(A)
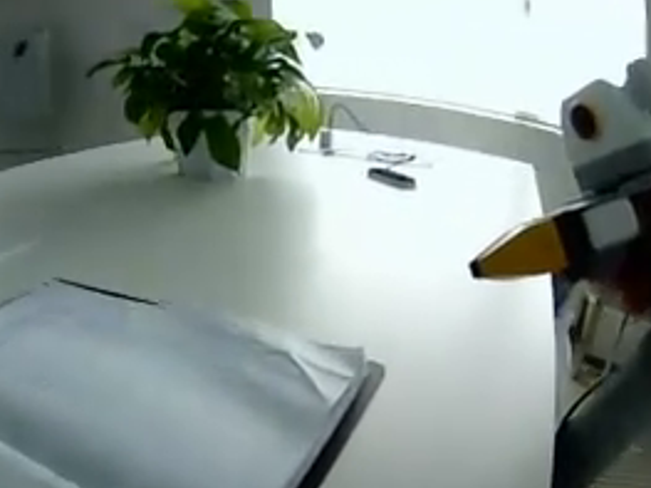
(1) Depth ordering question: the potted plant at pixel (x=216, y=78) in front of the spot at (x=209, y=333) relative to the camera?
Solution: no
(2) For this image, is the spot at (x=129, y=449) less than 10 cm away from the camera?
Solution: no
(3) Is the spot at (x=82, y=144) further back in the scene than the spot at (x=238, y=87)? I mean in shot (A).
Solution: yes
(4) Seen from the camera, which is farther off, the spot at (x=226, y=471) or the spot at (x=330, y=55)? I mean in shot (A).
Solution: spot at (x=330, y=55)
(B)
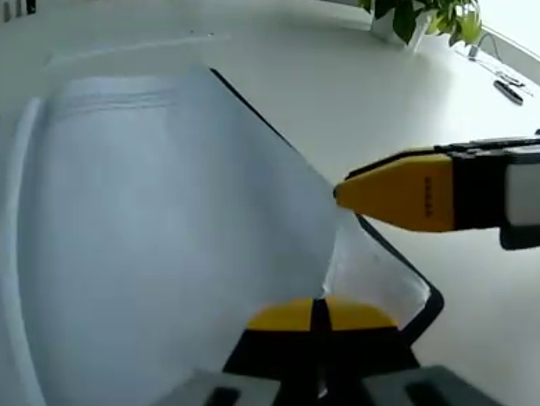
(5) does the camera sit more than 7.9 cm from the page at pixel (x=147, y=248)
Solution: yes
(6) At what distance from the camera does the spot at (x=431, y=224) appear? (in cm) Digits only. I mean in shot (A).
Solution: 75.5
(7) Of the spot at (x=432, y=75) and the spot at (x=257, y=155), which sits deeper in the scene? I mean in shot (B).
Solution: spot at (x=432, y=75)
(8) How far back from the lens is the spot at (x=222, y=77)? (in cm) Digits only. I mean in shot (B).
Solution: 29.6
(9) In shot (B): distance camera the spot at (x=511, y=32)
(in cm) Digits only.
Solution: 126.9
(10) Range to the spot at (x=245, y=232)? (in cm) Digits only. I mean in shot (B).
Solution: 14.6
